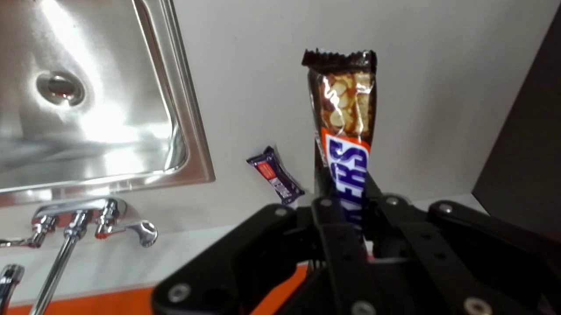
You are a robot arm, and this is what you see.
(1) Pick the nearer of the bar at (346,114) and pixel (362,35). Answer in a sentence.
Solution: That would be the bar at (346,114).
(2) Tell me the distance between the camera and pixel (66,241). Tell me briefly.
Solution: 51.2 cm, roughly.
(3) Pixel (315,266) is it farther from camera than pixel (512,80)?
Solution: No.
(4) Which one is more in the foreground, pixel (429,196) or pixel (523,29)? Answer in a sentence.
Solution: Pixel (523,29) sits closer.
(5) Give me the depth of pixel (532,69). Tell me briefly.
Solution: 48.4 cm or so.
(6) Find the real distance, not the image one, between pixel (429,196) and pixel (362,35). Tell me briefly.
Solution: Just about 38.1 cm.
